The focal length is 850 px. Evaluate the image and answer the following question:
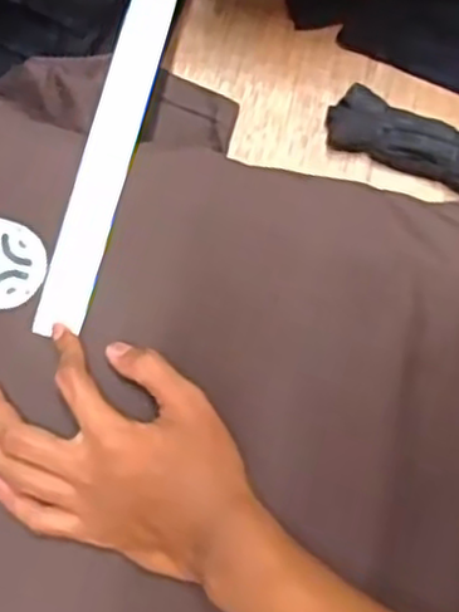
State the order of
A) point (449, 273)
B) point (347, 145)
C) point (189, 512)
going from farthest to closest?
point (347, 145)
point (449, 273)
point (189, 512)

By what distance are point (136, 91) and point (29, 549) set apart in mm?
304

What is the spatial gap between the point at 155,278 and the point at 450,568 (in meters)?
0.253

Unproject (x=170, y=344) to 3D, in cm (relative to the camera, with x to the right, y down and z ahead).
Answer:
(-3.7, 2.3, 54.6)

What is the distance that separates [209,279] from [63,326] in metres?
0.097

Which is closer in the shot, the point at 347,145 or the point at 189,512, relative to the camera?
the point at 189,512

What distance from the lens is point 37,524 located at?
1.693 ft

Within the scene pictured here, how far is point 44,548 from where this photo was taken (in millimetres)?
536

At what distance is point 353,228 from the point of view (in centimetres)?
56.5

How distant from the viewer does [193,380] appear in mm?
528

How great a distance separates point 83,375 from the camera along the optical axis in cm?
50.2

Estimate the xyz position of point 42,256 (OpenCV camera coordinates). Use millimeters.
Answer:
(-120, -33, 544)

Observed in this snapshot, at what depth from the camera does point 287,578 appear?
17.48 inches

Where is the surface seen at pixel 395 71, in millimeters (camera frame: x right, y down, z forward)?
(133, -188, 663)

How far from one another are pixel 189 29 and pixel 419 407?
340 mm

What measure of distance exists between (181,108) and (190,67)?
0.037 metres

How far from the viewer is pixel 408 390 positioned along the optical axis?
1.814 ft

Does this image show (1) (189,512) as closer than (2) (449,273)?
Yes

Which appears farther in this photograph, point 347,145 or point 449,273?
point 347,145

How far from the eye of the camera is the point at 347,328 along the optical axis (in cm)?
55.3

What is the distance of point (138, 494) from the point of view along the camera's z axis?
49.5 centimetres

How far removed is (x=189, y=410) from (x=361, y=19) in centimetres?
33.4

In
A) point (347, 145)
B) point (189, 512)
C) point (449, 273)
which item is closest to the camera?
point (189, 512)
